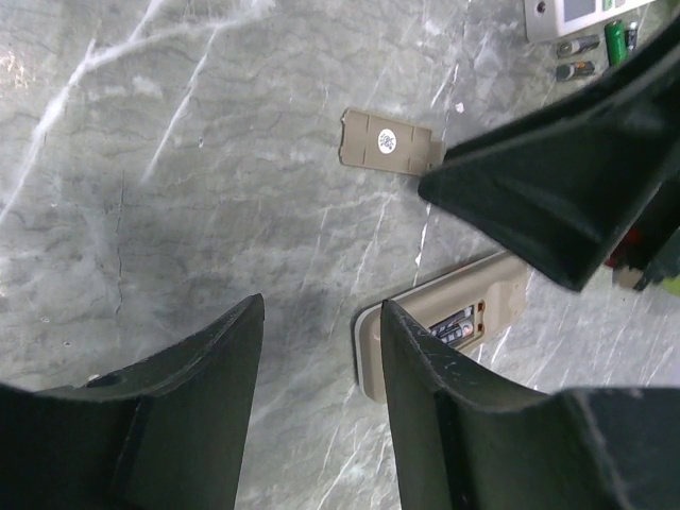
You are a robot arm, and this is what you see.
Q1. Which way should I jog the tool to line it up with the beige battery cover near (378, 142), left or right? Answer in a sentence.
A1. For alignment with the beige battery cover near (378, 142), the direction of travel is right.

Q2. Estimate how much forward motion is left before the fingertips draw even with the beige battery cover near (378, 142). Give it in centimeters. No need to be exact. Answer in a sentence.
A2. The approach depth from the fingertips to the beige battery cover near (378, 142) is about 8 centimeters.

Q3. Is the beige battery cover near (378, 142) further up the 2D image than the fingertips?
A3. Yes.

